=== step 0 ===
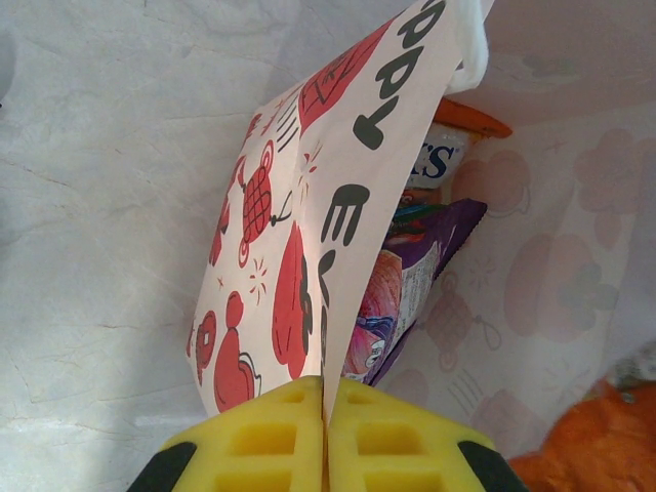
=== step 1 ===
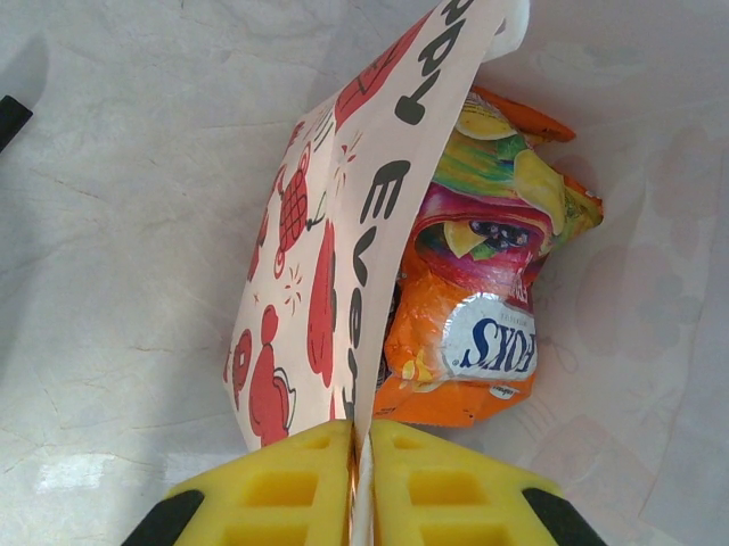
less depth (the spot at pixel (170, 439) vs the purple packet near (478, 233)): the purple packet near (478, 233)
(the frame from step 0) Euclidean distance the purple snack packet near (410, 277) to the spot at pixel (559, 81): 103 mm
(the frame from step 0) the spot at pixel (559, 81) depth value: 167 mm
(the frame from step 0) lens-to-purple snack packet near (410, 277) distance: 184 mm
